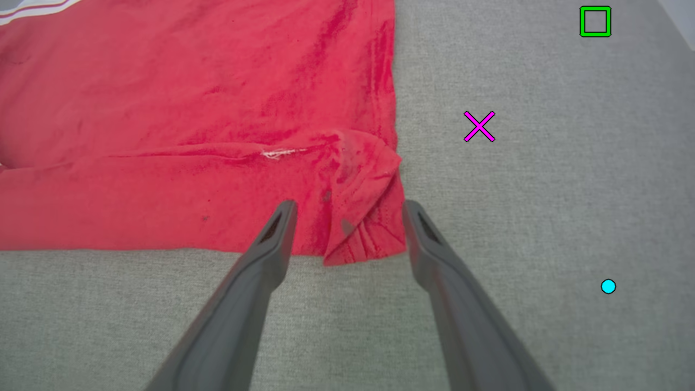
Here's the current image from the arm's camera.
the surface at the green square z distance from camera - 208 mm
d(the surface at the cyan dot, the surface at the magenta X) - 117 mm
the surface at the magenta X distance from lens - 175 mm
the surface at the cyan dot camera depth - 141 mm
